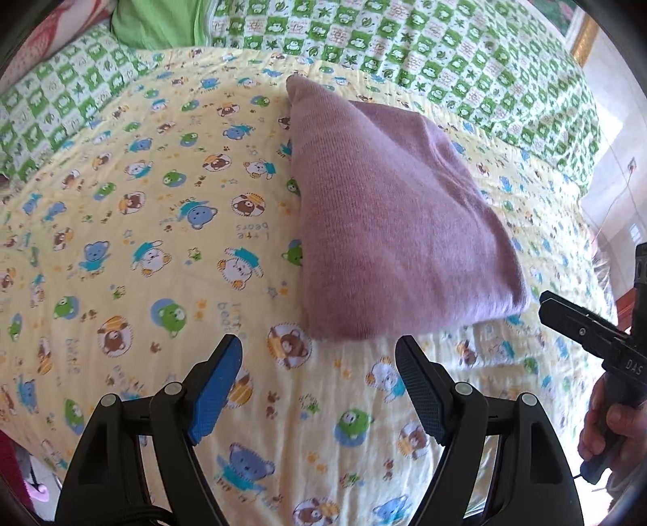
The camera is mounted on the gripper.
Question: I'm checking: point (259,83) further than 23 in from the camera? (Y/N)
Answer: N.

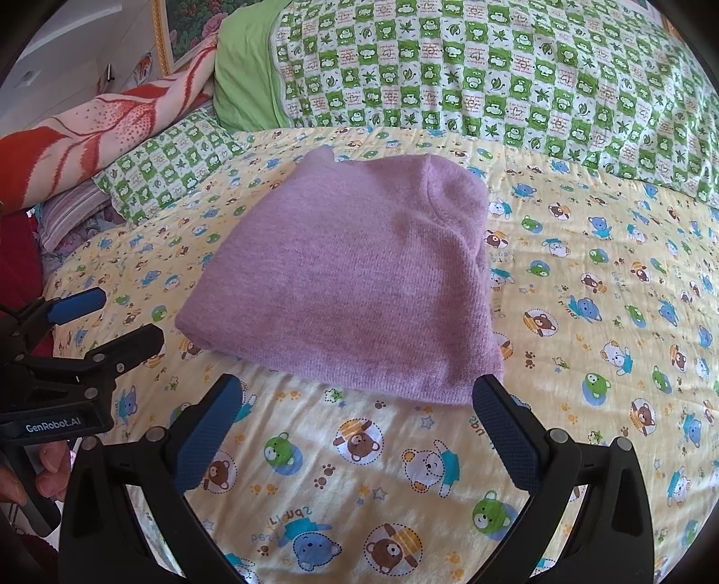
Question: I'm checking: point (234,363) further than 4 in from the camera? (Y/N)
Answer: Y.

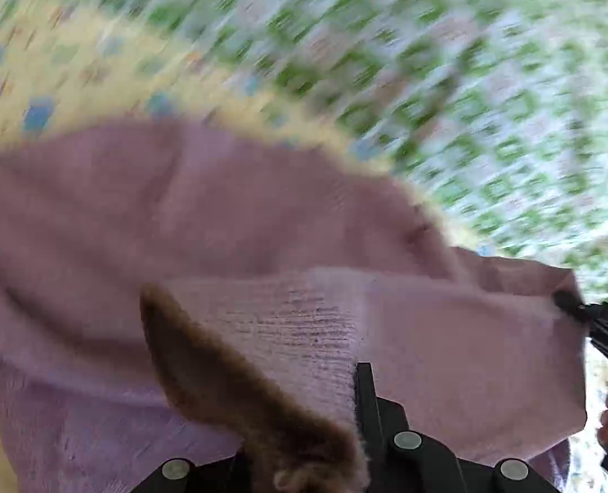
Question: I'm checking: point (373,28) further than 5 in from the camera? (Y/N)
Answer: Y.

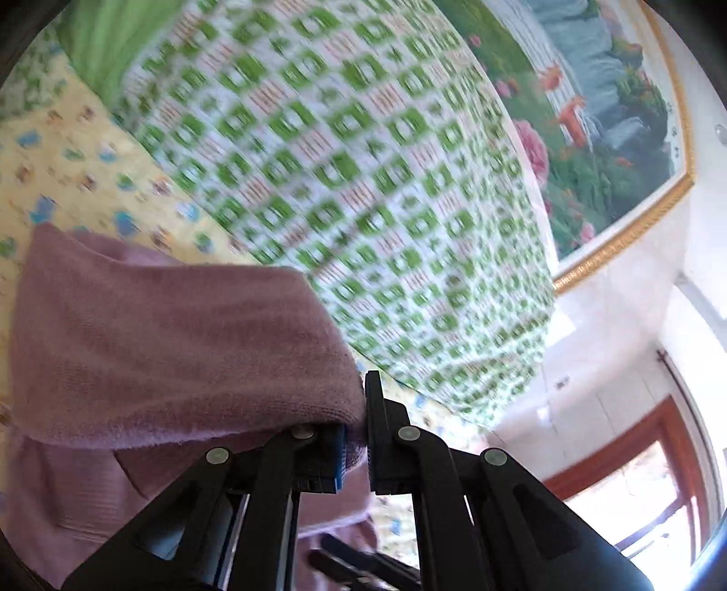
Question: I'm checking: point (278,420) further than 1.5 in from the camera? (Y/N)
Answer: Y.

